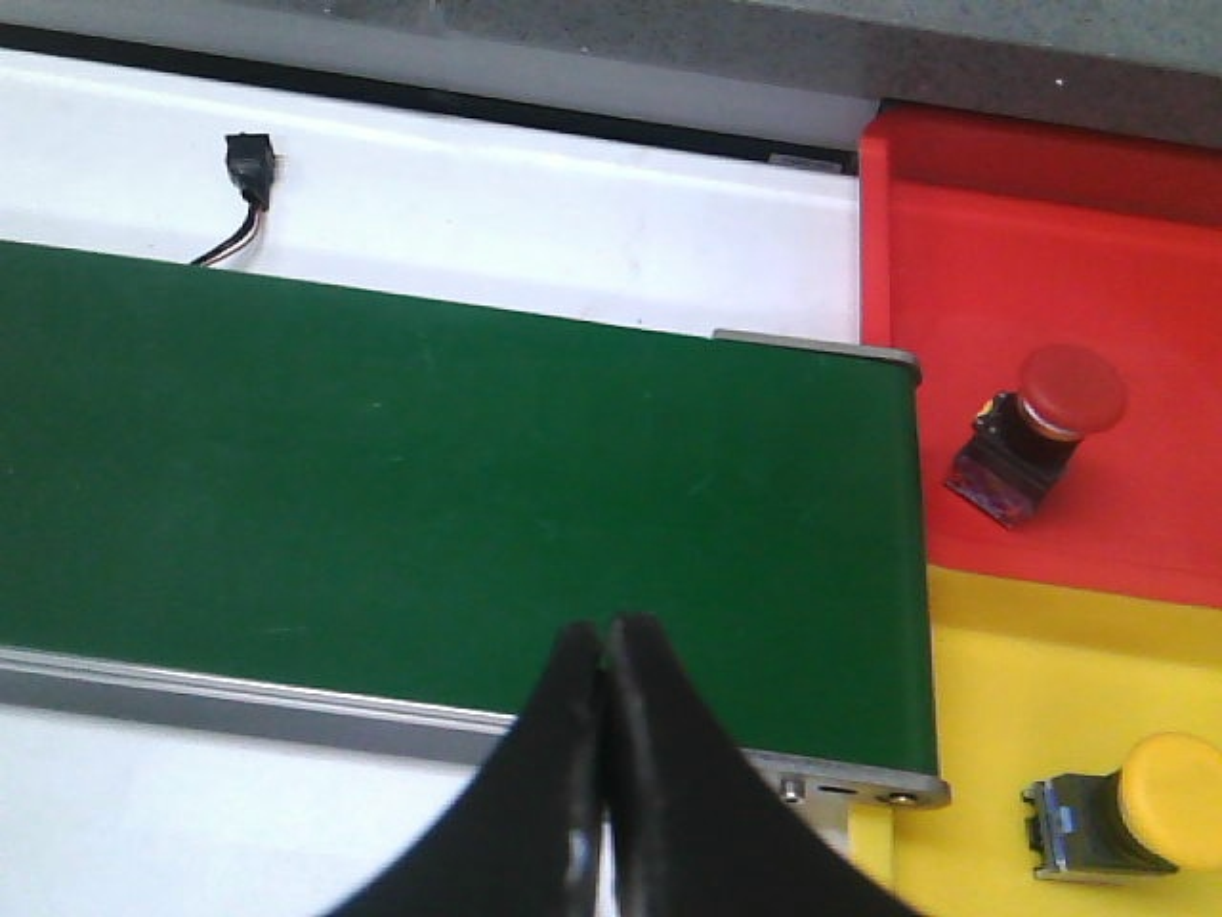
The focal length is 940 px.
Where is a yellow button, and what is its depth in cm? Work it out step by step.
Position in the image: (1173, 768)
Edge pixels: (1170, 734), (1170, 860)
Apparent size = 860 - 734 = 126 px
Actual size ≈ 3.4 cm
Distance = focal length · actual size / apparent size = 940 · 3.4 / 126 = 25.4 cm
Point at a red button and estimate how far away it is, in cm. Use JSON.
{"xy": [1072, 386], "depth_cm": 33.8}
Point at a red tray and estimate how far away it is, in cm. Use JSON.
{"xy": [1016, 237], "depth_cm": 48.2}
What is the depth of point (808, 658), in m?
0.288
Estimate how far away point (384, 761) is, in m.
0.328
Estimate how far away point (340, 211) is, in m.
0.459
